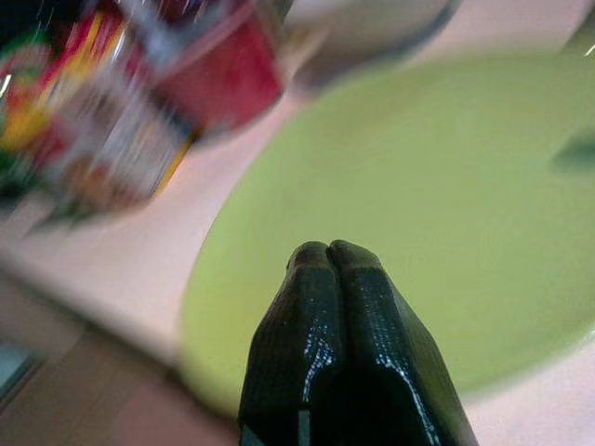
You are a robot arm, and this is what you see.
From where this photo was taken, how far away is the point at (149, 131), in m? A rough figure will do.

The point at (149, 131) sits about 0.37 metres away.

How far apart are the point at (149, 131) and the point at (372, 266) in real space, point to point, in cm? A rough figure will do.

Estimated: 35 centimetres.

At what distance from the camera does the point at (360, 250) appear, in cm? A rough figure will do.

Depth: 9 centimetres.

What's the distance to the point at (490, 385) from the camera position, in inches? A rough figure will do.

4 inches.

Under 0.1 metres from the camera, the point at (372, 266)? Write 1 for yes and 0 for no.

1

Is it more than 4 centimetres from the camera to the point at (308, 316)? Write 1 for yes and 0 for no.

1

